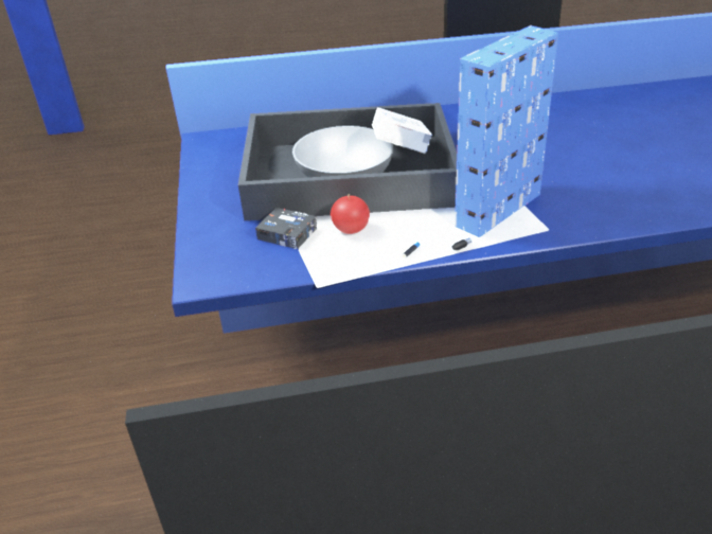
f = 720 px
Operator: Where along the depth axis is the bowl at (342, 152), counting from the camera?
Robot: 4.8 feet
Operator: Depth of point (615, 386) from the viewer?
Robot: 2.9 feet
Operator: How far off is the box at (286, 228) from whoever took this picture?
Robot: 4.1 feet
Operator: How much distance lies between the box at (286, 228) and the bowl at (342, 152), point to point?
Robot: 1.0 feet
